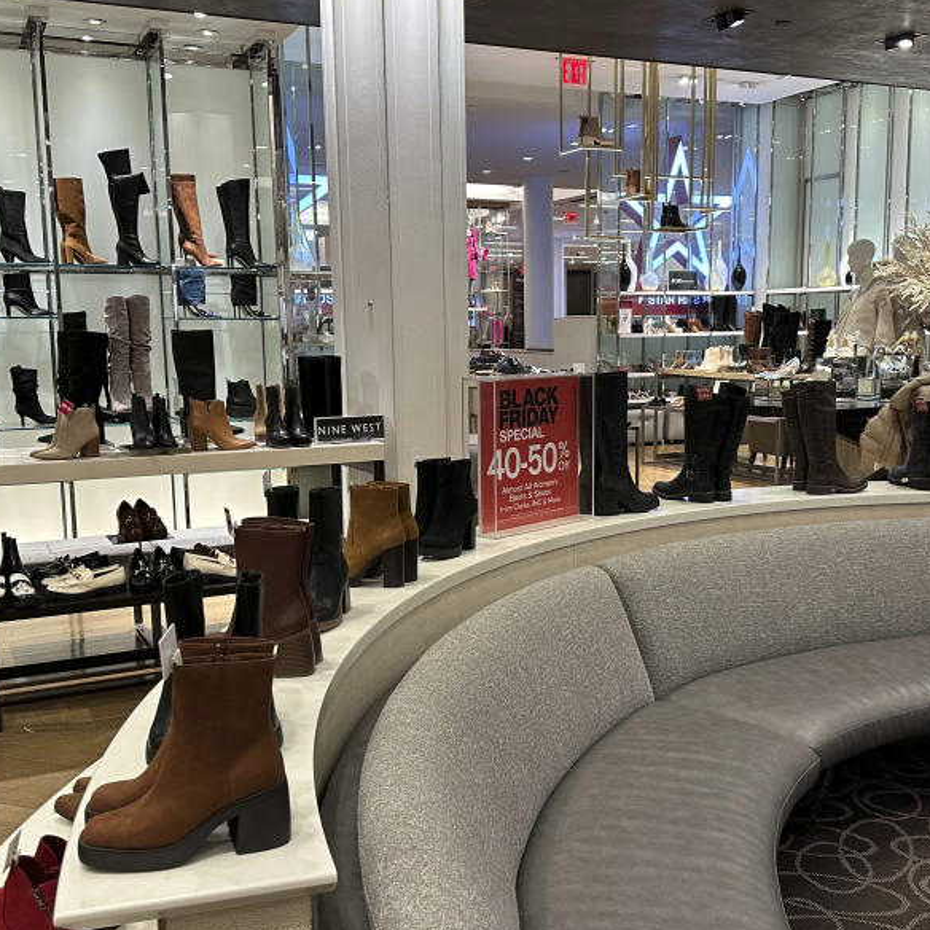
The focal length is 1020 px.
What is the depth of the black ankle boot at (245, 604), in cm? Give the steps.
Edges: (249, 572), (244, 637)
Physical size ~ 10.1 cm
Apparent size = sqrt((249 - 244)**2 + (637 - 572)**2) = 65 px
Distance from the camera = focal length * physical size / apparent size = 1020 * 10.1 / 65 = 158.5 cm
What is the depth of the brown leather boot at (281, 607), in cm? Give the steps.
Edges: (271, 517), (285, 678)
Physical size ~ 27.3 cm
Apparent size = sqrt((285 - 271)**2 + (678 - 517)**2) = 162 px
Distance from the camera = focal length * physical size / apparent size = 1020 * 27.3 / 162 = 171.9 cm
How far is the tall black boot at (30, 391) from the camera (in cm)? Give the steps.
Edges: (17, 365), (39, 425)
Physical size ~ 28.9 cm
Apparent size = sqrt((39 - 17)**2 + (425 - 365)**2) = 64 px
Distance from the camera = focal length * physical size / apparent size = 1020 * 28.9 / 64 = 460.6 cm
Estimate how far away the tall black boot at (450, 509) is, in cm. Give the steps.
Edges: (447, 459), (447, 559)
Physical size ~ 25.8 cm
Apparent size = 559 - 459 = 100 px
Distance from the camera = focal length * physical size / apparent size = 1020 * 25.8 / 100 = 263.2 cm
